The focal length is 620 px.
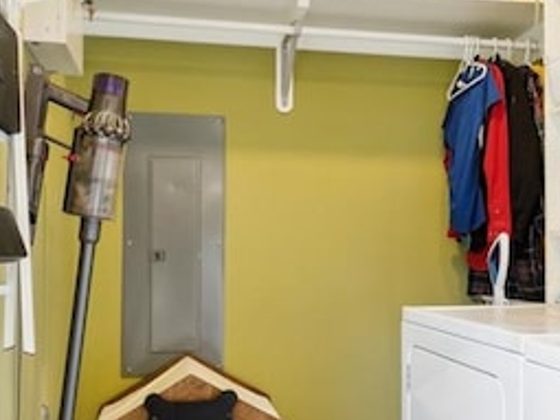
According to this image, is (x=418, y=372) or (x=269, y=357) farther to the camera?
(x=269, y=357)

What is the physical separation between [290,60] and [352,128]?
40cm

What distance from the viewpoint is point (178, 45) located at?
106 inches

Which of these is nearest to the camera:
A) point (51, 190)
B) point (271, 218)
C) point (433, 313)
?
point (433, 313)

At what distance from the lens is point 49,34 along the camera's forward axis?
5.68ft

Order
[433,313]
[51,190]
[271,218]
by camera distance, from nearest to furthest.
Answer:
[433,313] < [51,190] < [271,218]

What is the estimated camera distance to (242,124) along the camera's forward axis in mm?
2688

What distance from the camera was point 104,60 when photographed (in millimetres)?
2644

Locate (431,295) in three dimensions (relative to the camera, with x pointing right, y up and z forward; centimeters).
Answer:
(69, -39, 272)

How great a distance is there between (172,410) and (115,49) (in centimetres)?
146

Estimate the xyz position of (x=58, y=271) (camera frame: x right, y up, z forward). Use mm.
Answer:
(-818, -243, 2426)

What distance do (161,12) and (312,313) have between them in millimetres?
1323

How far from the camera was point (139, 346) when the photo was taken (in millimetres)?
2573

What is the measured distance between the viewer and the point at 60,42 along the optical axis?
5.72ft

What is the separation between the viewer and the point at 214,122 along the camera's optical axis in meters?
2.67

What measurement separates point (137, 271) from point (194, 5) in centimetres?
105

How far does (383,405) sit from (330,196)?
0.95m

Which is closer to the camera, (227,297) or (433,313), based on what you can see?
(433,313)

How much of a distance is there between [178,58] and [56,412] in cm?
147

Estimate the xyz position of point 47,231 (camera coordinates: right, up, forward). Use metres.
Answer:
(-0.78, -0.09, 2.22)

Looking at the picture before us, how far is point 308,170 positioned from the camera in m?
2.71

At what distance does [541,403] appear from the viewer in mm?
1096

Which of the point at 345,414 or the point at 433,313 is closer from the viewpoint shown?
the point at 433,313
